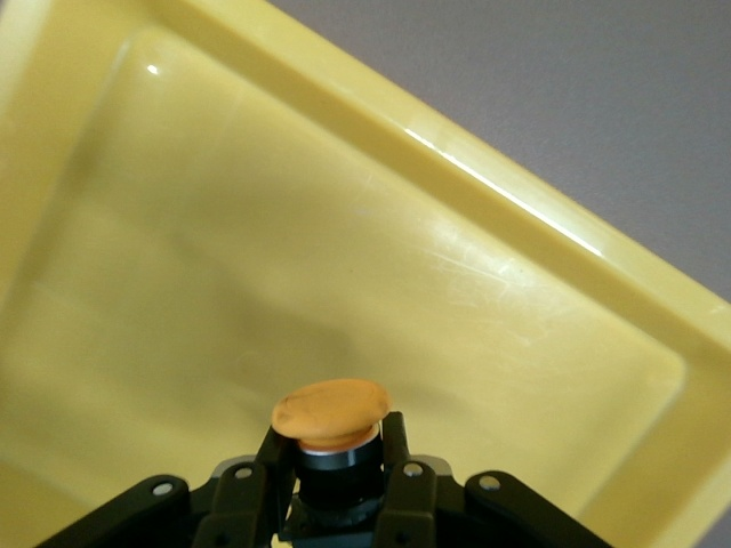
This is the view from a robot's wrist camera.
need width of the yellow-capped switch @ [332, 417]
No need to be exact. Roughly 4 cm.
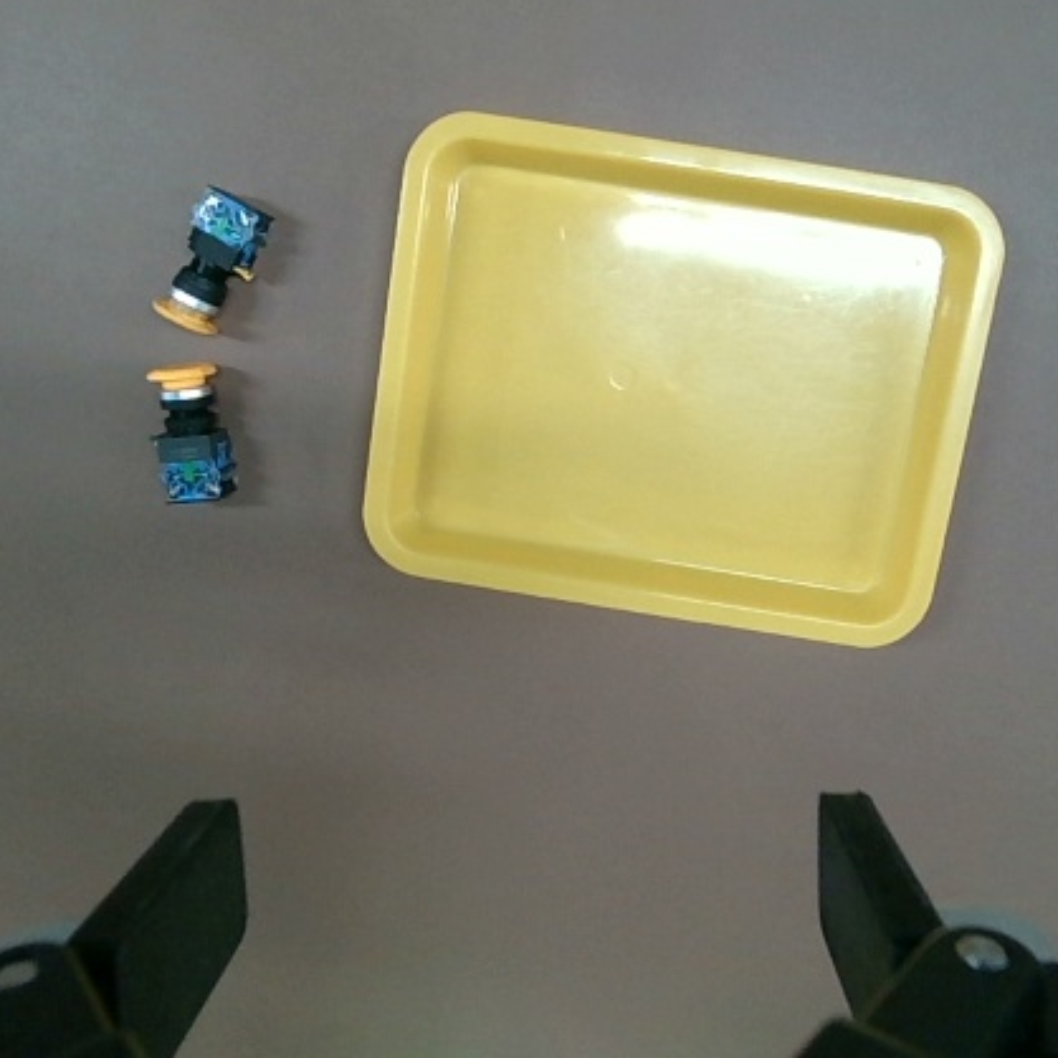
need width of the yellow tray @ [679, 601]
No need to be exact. Roughly 33 cm.
